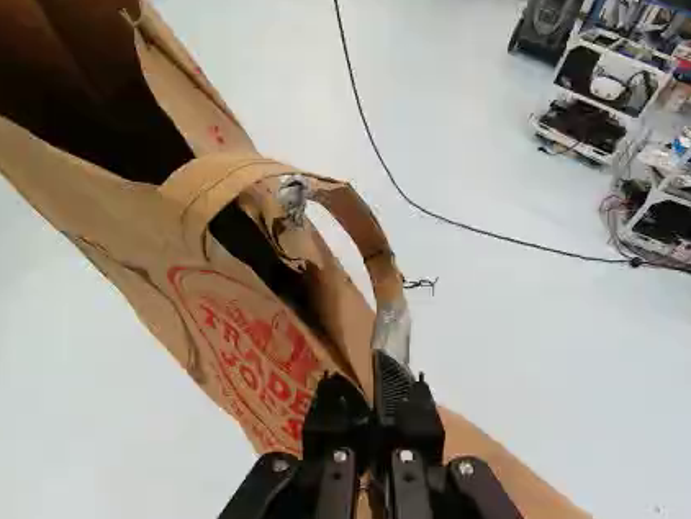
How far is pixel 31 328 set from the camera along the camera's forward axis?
43.60 inches

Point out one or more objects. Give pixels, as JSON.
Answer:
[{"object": "bag", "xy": [185, 241]}]

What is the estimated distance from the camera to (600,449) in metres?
1.044

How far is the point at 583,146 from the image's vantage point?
2.426m

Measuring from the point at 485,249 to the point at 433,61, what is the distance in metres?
2.356

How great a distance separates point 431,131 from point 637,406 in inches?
70.83

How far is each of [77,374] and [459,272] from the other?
126.7 centimetres

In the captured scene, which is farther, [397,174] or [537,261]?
[397,174]

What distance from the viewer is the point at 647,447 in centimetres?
106.4

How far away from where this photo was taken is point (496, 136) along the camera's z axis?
251.8 centimetres

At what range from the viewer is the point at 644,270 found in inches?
67.72

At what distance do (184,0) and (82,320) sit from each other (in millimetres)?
3293

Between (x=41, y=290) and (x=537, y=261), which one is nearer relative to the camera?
(x=41, y=290)

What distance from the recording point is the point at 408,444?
0.129 m

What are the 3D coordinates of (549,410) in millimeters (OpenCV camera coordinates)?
(624, 461, 1121)

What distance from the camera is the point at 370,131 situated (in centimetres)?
226.7

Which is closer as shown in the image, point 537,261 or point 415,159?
point 537,261

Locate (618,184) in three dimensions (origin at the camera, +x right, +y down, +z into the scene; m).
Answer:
(1.632, -0.452, 2.290)
